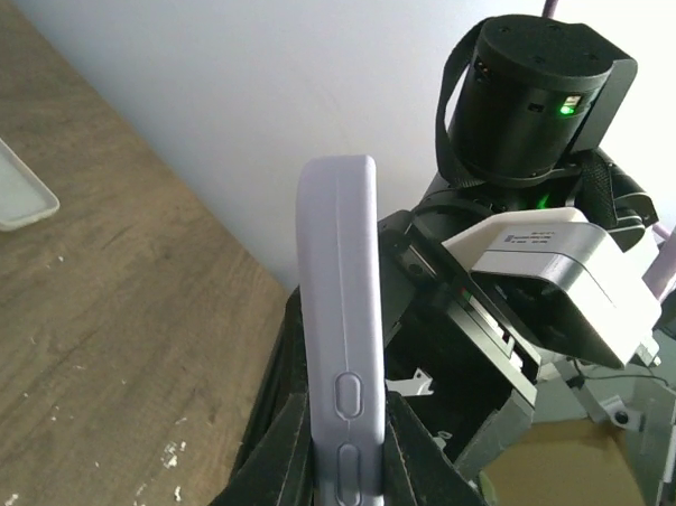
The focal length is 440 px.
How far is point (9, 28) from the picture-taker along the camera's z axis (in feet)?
1.846

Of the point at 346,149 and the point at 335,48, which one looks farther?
the point at 346,149

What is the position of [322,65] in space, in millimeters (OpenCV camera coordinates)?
(-23, -280, 656)

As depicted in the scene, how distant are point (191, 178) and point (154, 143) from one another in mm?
79

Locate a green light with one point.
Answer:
[564,108]

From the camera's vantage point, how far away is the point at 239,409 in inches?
19.98

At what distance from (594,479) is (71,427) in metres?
3.544

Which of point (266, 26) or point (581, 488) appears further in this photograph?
point (581, 488)

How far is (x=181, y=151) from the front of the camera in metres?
0.724

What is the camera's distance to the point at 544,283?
5.13 inches

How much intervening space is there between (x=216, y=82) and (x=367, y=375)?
0.695 m

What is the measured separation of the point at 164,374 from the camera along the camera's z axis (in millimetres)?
448

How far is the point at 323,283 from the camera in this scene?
70 mm

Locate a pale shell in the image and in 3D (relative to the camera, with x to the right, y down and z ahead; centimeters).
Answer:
[11,193], at (-31.3, -5.8, 42.1)

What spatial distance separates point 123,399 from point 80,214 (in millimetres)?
213

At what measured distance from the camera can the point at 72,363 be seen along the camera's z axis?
1.238ft

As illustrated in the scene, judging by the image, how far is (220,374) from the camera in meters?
0.514

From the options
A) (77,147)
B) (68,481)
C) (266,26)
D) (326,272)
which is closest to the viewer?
(326,272)

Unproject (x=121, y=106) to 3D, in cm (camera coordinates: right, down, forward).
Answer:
(-34.4, -23.3, 70.0)
